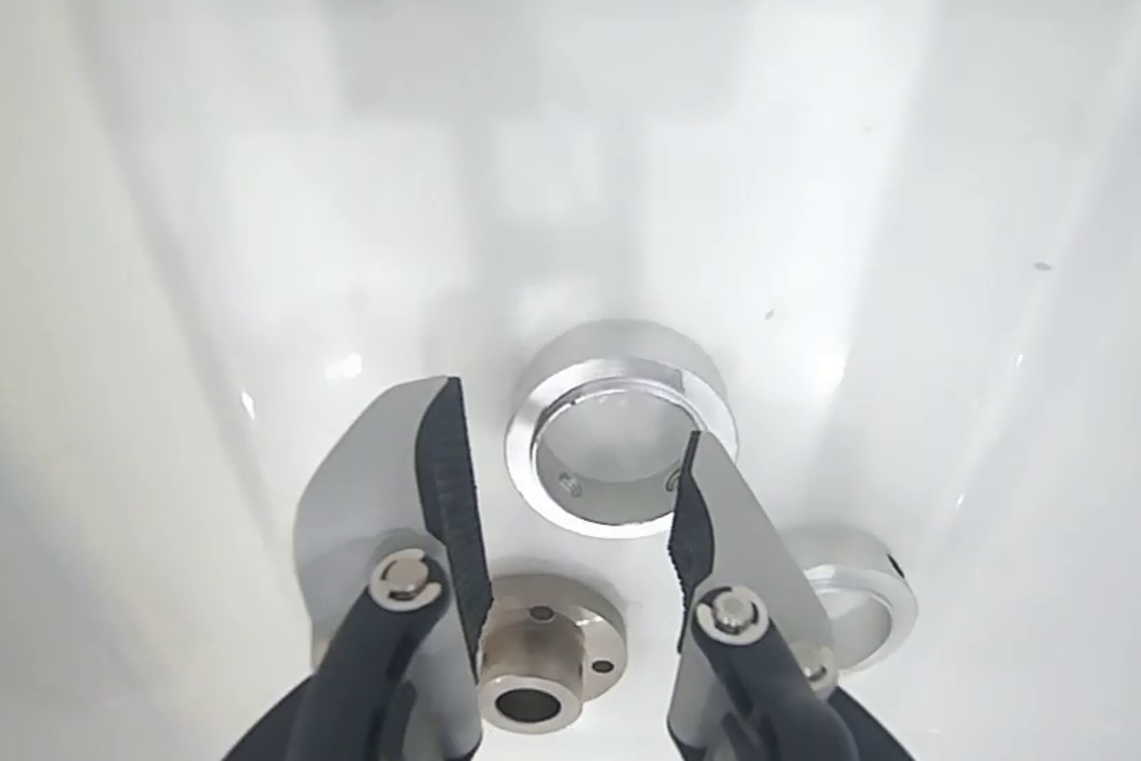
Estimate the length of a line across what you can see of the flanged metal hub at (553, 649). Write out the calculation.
Actual span ≈ 4.8 cm
Edges: (547, 734), (560, 571)
Apparent span = √((560 - 547)² + (734 - 571)²) = 164 px
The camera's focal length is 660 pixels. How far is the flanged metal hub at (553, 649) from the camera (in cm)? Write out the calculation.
Depth = focal length × actual span / apparent span = 660 × 4.8 / 164 = 19.3 cm
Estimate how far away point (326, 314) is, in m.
0.139
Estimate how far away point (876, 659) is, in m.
0.182
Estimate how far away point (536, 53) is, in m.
0.109
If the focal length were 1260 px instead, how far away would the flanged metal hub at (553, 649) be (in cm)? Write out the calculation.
Depth = focal length × actual span / apparent span = 1260 × 4.8 / 164 = 36.9 cm
